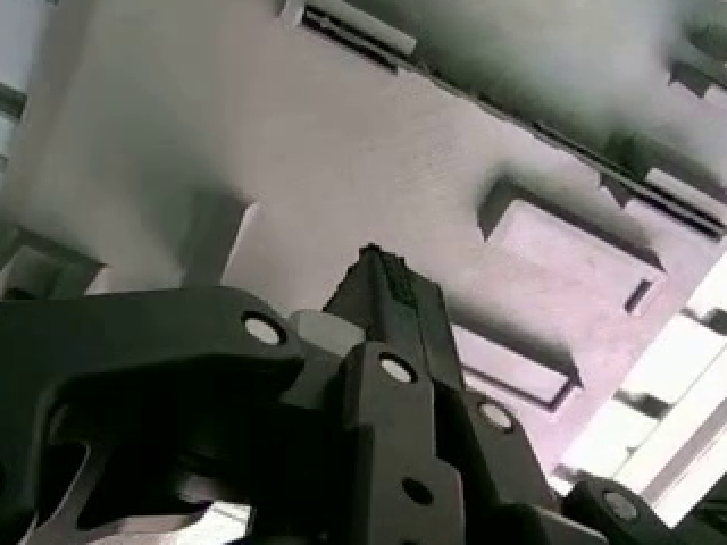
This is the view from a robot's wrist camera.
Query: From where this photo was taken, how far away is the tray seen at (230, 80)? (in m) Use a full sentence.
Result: Looking through the camera, the tray seen at (230, 80) is about 0.272 m away.
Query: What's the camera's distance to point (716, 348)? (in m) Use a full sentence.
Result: The photo places point (716, 348) at a depth of 0.319 m.
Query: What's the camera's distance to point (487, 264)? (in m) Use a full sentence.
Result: The z-distance from the camera to point (487, 264) is 0.297 m.
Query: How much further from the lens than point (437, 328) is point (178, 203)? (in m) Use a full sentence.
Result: The extra depth of point (178, 203) over point (437, 328) is 0.137 m.
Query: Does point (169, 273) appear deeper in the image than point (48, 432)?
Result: Yes
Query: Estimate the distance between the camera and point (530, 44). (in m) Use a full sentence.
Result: Point (530, 44) lies at roughly 0.267 m from the camera.
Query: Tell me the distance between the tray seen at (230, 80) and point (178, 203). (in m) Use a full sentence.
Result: The tray seen at (230, 80) and point (178, 203) are 0.043 m apart.
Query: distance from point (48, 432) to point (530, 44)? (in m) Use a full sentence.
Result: distance from point (48, 432) to point (530, 44) is roughly 0.214 m
